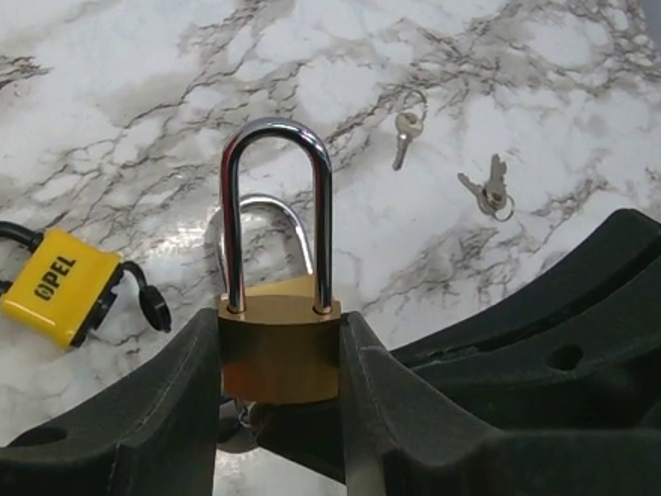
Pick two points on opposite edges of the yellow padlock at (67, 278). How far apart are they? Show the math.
Real span ≈ 4.3 cm
Edge pixels: (45, 332), (84, 242)
Apparent span = √((84 - 45)² + (332 - 242)²) = 98 px
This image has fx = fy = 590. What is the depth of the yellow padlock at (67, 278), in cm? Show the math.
Depth = focal length · real span / apparent span = 590 · 4.3 / 98 = 25.9 cm
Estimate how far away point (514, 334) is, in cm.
16.1
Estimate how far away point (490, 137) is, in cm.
43.7
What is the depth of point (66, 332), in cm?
25.1
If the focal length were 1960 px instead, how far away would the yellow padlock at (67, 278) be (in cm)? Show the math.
Depth = focal length · real span / apparent span = 1960 · 4.3 / 98 = 86.0 cm
